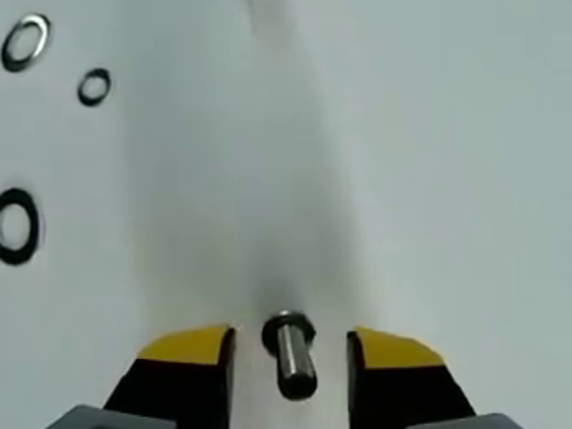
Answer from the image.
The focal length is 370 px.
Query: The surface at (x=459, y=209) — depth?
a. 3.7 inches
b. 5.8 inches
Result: b
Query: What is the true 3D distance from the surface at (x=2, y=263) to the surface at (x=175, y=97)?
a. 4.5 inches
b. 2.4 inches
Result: a
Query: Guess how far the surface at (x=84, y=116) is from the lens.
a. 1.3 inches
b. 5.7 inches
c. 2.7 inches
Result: b
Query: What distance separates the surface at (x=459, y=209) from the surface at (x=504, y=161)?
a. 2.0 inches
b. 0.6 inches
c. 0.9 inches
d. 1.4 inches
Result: d
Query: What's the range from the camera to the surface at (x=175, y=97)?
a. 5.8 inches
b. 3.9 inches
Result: a
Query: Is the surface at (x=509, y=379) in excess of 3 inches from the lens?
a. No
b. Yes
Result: b
